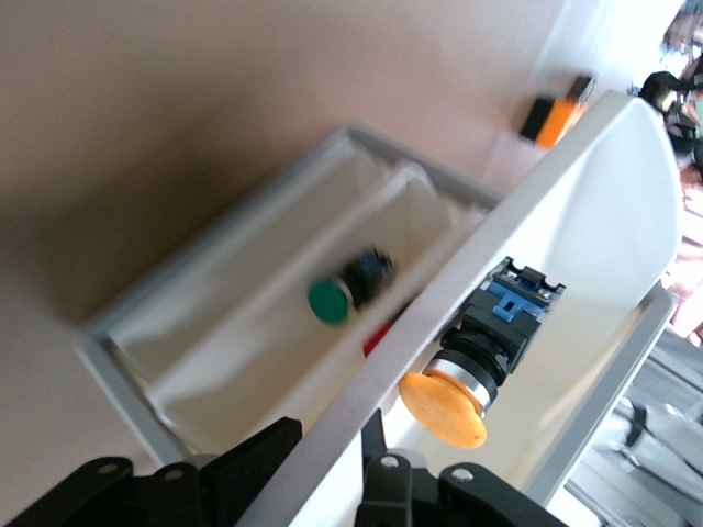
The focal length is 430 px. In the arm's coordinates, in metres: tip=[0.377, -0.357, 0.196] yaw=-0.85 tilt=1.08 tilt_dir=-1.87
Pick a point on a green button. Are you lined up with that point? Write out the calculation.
Green button: pixel (327, 301)
Going straight down, the gripper lands at: (90, 178)
Offset right in the image ≈ 0.080 m
Offset up in the image ≈ -0.107 m
Image right, in the arm's axes = (cos(yaw), sin(yaw)) = (cos(-0.85), sin(-0.85)) = (0.660, -0.751)
Image up, in the arm's axes = (-sin(yaw), cos(yaw)) = (0.751, 0.660)
Move = offset right × image right + offset up × image up = 0.080 × (0.660, -0.751) + (-0.107) × (0.751, 0.660) = (-0.028, -0.131) m
New position = tip + move = (0.377, -0.357) + (-0.028, -0.131) = (0.349, -0.488) m
Distance to move = √((-0.028)² + (-0.131)²) = 0.134 m
Lined up (within 0.02 m)? 0.134 ≥ 0.02, so no
